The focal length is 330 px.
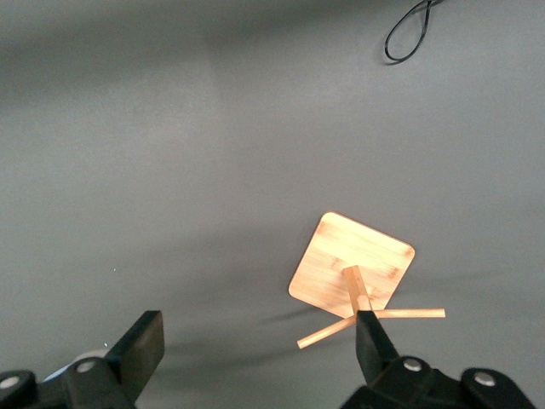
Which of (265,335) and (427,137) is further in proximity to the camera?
(265,335)

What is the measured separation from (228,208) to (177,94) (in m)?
0.195

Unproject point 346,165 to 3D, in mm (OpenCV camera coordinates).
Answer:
(111, -62, 512)

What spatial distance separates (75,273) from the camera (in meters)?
0.599

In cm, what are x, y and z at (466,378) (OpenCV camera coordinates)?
(5.8, 5.2, 9.9)

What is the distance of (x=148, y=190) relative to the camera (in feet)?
1.802

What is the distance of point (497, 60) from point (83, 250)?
2.385ft

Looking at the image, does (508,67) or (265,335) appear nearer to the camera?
(508,67)

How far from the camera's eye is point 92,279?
59.9 centimetres

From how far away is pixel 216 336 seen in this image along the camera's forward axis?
60.5 cm

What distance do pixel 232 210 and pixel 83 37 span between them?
13.78 inches

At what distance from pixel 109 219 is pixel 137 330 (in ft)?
1.628

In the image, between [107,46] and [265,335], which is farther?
[265,335]

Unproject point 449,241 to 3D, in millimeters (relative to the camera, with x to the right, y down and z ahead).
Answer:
(280, 58, 527)

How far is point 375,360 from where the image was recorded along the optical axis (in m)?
0.118

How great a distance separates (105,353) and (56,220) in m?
0.273

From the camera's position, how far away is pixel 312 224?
0.539m

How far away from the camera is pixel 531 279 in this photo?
20.88 inches

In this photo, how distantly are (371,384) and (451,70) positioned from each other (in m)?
0.499

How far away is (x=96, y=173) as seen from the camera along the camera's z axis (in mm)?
550

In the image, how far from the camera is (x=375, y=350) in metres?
0.118

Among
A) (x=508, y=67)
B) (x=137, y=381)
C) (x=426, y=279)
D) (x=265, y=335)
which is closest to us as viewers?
(x=137, y=381)

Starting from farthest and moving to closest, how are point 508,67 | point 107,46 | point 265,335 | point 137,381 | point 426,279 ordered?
point 265,335 → point 426,279 → point 107,46 → point 508,67 → point 137,381
